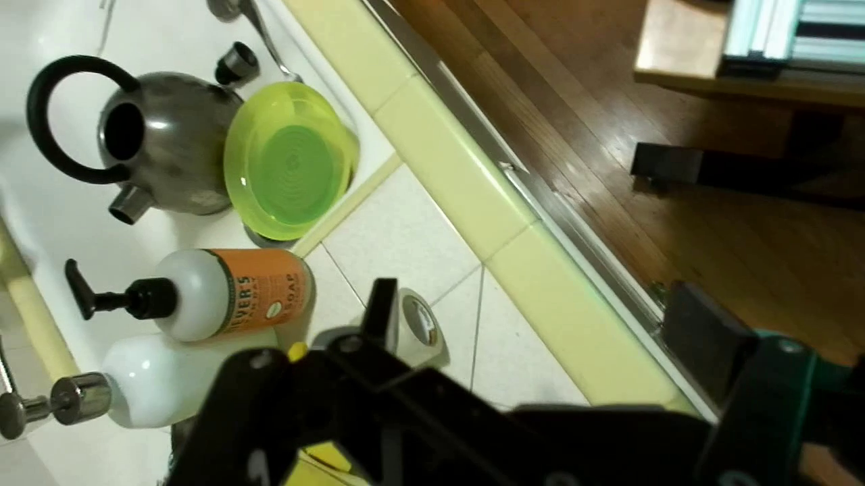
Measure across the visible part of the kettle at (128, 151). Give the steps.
Physical size ≈ 17.5 cm
Endpoints: (116, 216), (143, 75)
Size in the image = √((143 - 116)² + (216 - 75)²) = 144 px
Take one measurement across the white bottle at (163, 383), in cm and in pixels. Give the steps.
Physical size ≈ 6.5 cm
Endpoints: (161, 334), (166, 425)
Size in the image = √((166 - 161)² + (425 - 334)²) = 91 px
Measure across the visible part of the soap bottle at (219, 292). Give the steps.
Physical size ≈ 17.6 cm
Endpoints: (78, 305), (312, 285)
Size in the image = √((312 - 78)² + (305 - 285)²) = 235 px
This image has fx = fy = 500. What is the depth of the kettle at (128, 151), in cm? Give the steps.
Distance from the camera = focal length × physical size / size in the image = 500 × 17.5 / 144 = 60.8 cm
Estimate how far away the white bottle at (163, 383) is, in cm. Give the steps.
Distance from the camera = focal length × physical size / size in the image = 500 × 6.5 / 91 = 35.7 cm
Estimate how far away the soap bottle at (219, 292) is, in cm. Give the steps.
Distance from the camera = focal length × physical size / size in the image = 500 × 17.6 / 235 = 37.4 cm
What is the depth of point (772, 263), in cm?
110.5
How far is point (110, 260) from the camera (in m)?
0.688
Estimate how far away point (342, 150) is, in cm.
57.3
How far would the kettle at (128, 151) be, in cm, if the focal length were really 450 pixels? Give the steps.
Distance from the camera = focal length × physical size / size in the image = 450 × 17.5 / 144 = 54.7 cm
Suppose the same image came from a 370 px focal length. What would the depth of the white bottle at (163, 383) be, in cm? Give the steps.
Distance from the camera = focal length × physical size / size in the image = 370 × 6.5 / 91 = 26.4 cm
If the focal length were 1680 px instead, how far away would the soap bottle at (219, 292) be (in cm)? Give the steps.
Distance from the camera = focal length × physical size / size in the image = 1680 × 17.6 / 235 = 125.8 cm
